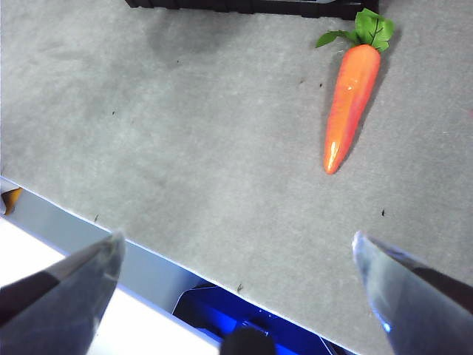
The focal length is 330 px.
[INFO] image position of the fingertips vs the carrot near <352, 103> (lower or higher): lower
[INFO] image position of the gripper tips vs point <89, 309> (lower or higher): higher
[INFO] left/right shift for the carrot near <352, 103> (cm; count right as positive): 11.4
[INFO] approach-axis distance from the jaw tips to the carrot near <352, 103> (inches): 9.1
